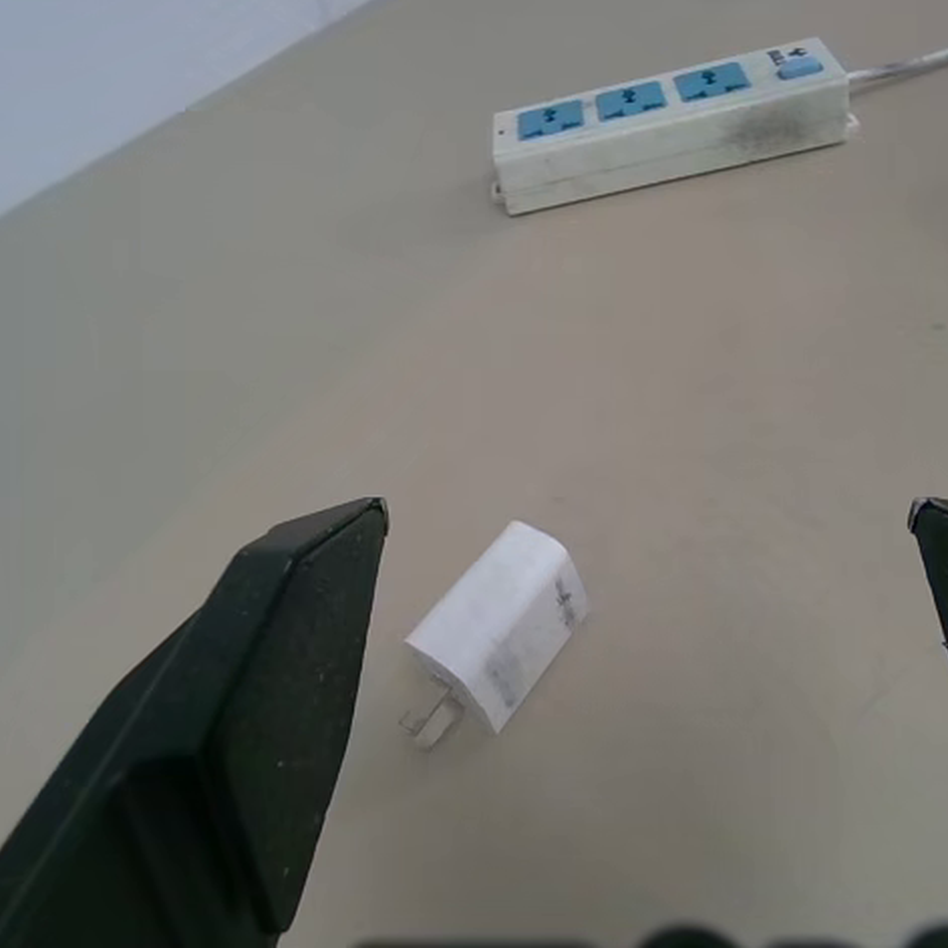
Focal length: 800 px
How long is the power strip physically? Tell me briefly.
Somewhere around 168 millimetres.
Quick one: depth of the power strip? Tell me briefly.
Approximately 365 millimetres.
